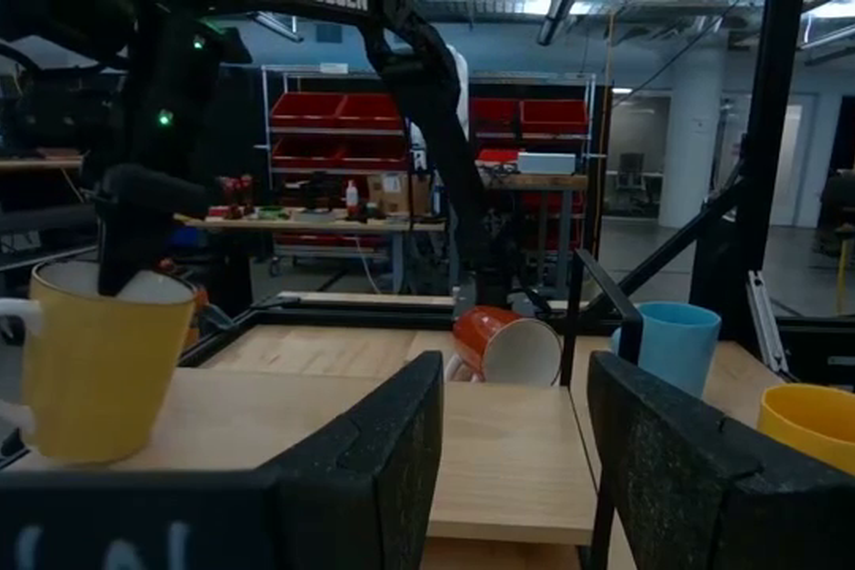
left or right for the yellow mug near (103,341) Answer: left
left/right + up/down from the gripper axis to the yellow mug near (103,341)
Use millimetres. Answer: left 244 and down 82
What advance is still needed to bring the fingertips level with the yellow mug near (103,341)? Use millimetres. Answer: 189
